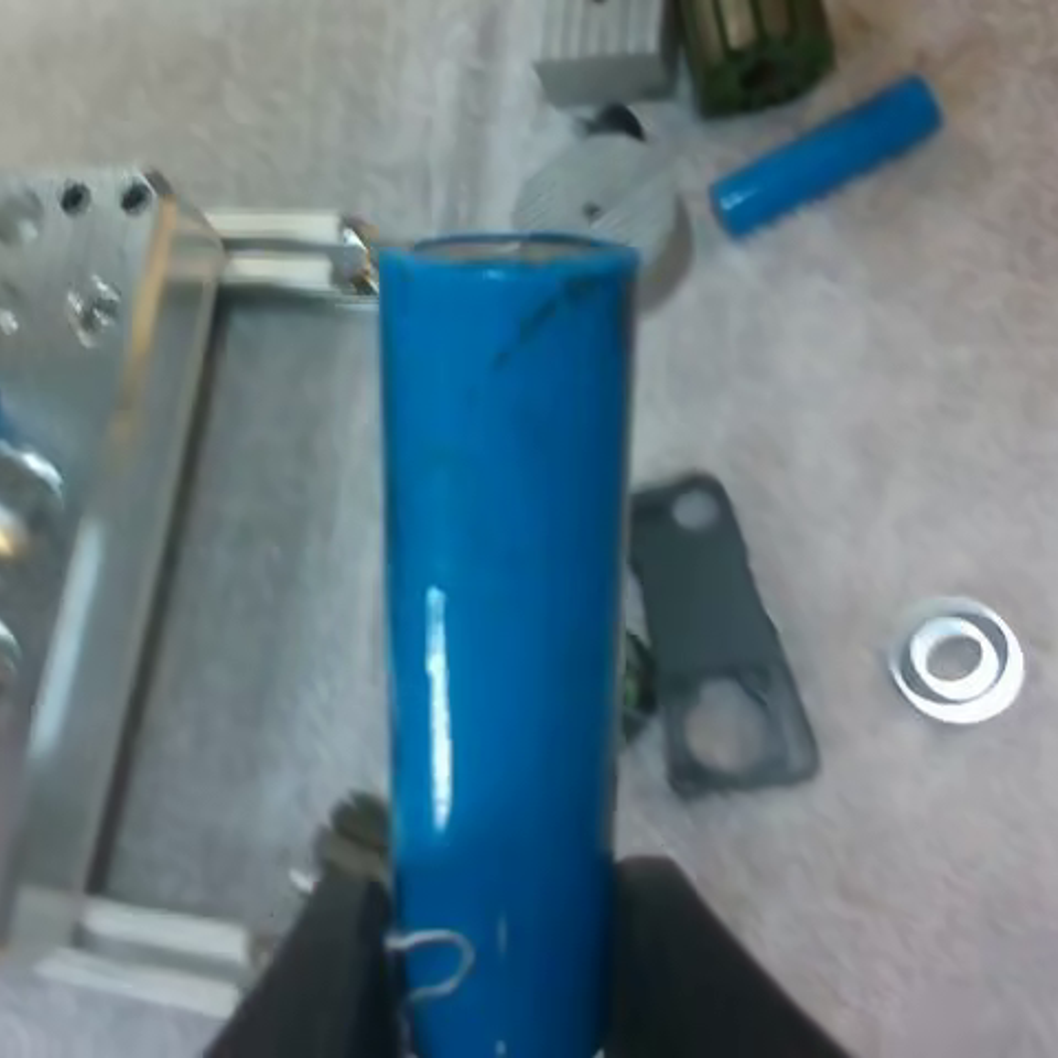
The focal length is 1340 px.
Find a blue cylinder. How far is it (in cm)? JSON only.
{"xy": [505, 329], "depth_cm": 7.2}
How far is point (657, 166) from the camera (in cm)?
38.4
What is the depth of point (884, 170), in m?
0.392
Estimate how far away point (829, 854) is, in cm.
35.6
